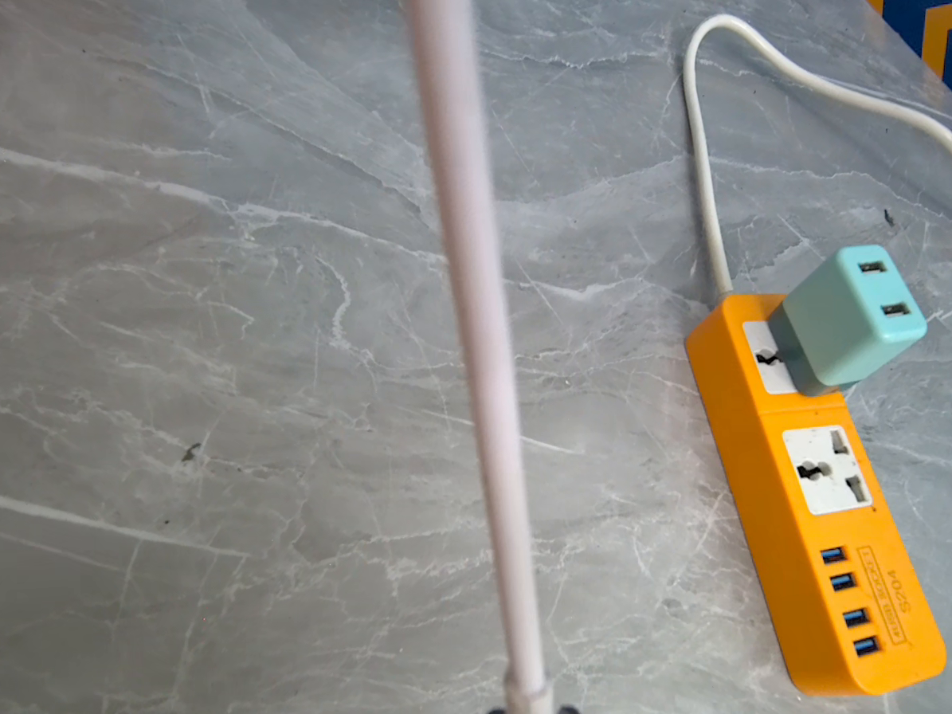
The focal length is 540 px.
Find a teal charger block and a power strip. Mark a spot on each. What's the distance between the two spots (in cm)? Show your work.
Teal charger block: at (847, 319), depth ≈ 20.2 cm
Power strip: at (857, 629), depth ≈ 19.7 cm
Difference in the image plane ≈ 10.8 cm
Depth difference = 20.2 - 19.7 = 0.5 cm
Total distance = √(difference in the image plane² + depth difference²) = √(10.8² + 0.5²) = 10.8 cm
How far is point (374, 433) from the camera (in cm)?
20.5
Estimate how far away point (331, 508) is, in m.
0.191
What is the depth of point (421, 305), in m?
0.232
